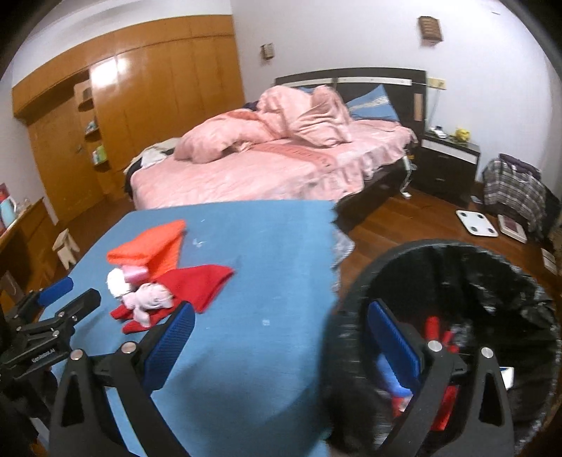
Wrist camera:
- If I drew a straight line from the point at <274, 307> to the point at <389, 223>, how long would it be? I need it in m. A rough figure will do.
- 1.16 meters
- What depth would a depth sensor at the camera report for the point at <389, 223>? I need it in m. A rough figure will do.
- 1.19 meters
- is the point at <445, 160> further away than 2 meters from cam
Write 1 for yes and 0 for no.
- 0
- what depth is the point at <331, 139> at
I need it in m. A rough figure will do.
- 0.96 meters
